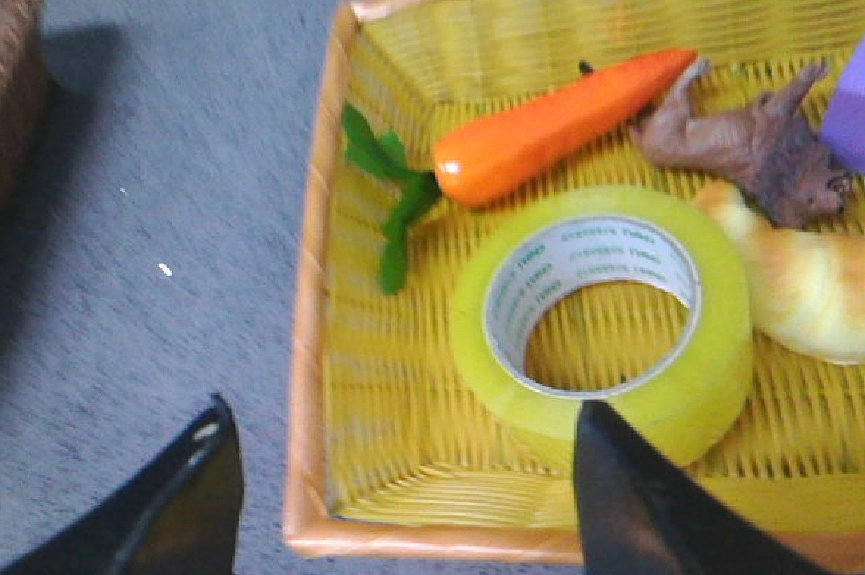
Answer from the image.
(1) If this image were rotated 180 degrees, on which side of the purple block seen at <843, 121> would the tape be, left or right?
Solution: right
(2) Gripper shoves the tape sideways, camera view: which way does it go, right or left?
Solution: right
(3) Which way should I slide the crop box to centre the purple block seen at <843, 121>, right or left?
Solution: right
